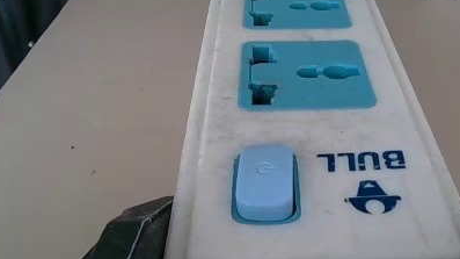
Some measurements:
- Report the depth value at the power strip. Answer in m.
= 0.092
- Judging by the image, how wide do you think the pale blue switch is (m)?
= 0.011
